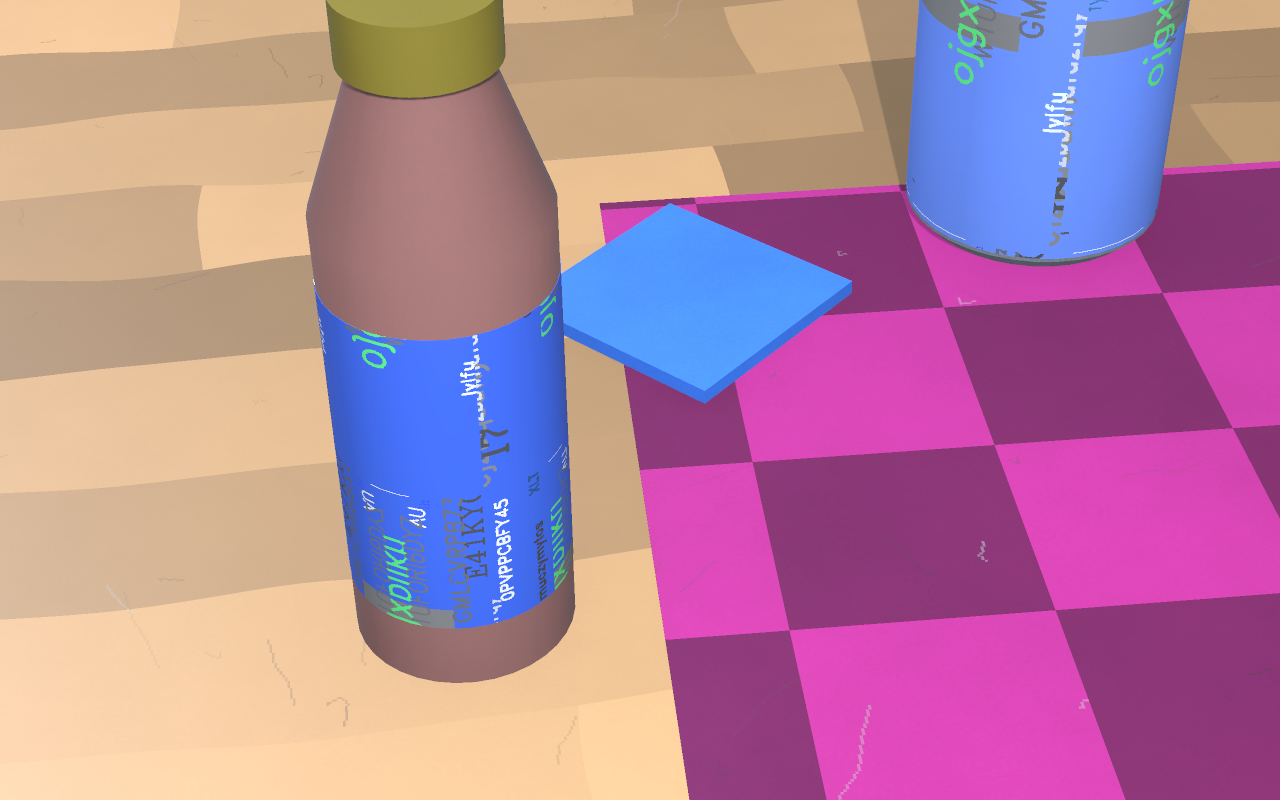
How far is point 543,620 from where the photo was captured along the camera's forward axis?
16.83 inches

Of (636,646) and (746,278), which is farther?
(746,278)

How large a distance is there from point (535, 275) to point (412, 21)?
5.4 cm

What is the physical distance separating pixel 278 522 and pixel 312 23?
0.790 ft

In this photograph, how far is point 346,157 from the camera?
14.46 inches

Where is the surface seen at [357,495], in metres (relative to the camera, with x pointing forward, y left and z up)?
(0.408, 0.054, -0.018)

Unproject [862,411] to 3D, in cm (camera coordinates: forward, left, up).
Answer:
(49.7, -5.2, -0.3)

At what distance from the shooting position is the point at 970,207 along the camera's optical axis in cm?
53.7

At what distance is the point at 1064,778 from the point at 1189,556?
73 mm

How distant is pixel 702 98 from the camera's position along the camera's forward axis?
24.34 inches

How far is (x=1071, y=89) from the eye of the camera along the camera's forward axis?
0.509 meters

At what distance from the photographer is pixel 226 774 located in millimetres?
409

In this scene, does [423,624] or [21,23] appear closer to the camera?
[423,624]

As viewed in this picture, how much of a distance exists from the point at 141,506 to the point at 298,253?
10.5 cm

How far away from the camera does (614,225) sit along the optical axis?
563mm

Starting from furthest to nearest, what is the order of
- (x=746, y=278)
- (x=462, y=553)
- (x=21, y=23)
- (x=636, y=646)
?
(x=21, y=23)
(x=746, y=278)
(x=636, y=646)
(x=462, y=553)

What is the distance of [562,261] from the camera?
550 mm
